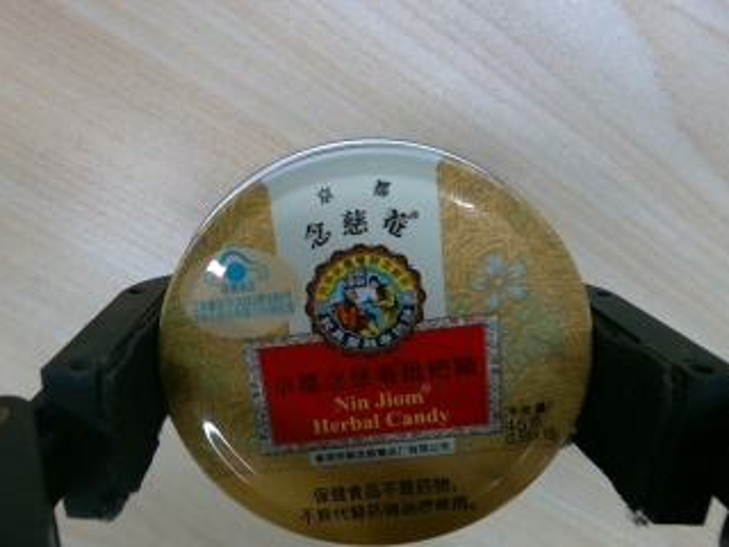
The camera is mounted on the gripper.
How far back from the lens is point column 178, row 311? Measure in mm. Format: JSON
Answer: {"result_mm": 68}
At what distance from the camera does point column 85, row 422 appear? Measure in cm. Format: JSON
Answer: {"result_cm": 5.9}
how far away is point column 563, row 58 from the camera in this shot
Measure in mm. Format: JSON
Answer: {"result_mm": 124}
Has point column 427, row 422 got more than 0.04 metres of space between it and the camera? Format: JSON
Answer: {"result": true}
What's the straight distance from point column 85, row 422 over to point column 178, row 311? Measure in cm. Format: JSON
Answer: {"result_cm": 1.9}
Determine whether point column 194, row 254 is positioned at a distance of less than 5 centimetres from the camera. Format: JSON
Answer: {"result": false}
